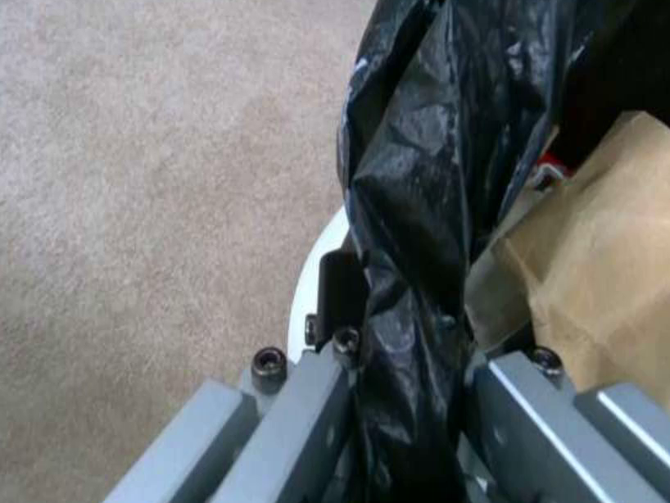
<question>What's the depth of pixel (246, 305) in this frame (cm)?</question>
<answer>50.0 centimetres</answer>
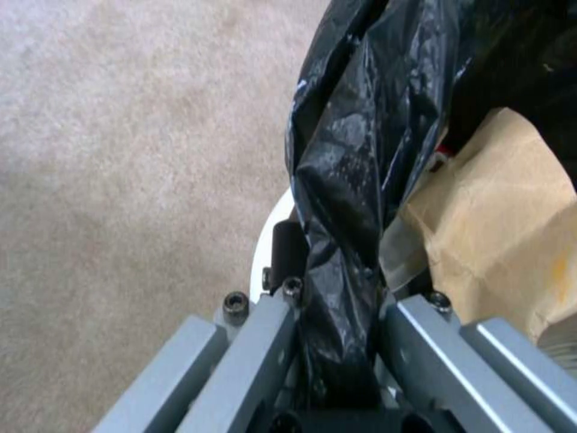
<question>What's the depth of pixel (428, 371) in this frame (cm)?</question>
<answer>8.1 centimetres</answer>
